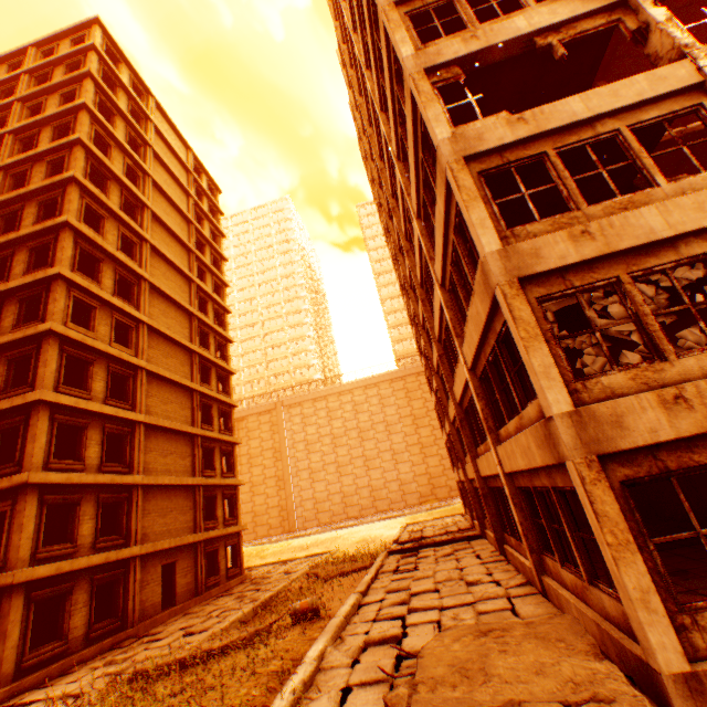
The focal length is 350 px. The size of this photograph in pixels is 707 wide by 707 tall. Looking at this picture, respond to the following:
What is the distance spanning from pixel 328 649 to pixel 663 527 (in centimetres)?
1022

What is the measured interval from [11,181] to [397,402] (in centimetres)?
4375

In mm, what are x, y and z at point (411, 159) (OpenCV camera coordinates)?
(1796, -6003, 10945)

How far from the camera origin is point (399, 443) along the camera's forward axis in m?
49.2

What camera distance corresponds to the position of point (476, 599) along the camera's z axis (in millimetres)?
8836

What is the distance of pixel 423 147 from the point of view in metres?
9.77

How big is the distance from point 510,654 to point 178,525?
19.6 metres

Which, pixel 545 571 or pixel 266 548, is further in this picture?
pixel 266 548

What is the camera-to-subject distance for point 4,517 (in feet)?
59.6

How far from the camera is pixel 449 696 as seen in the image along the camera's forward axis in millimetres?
4207

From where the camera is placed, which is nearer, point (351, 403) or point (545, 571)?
point (545, 571)

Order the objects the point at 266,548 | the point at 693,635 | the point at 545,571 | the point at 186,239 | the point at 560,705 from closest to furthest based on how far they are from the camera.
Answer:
the point at 560,705, the point at 693,635, the point at 545,571, the point at 186,239, the point at 266,548

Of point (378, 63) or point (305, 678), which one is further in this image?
point (378, 63)

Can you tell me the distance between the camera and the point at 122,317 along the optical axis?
760 inches

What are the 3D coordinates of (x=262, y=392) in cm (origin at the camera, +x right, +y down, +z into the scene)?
(-1708, 735, 6625)

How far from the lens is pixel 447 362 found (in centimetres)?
1576

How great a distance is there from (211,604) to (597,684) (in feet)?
62.2

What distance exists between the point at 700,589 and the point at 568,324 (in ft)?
19.4

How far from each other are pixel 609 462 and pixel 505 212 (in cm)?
693

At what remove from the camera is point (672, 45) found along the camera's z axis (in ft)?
23.4

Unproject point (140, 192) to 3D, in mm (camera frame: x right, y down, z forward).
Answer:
(-14466, -10934, 24047)

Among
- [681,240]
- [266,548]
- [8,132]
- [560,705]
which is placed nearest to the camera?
[560,705]

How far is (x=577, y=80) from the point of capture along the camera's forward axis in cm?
962
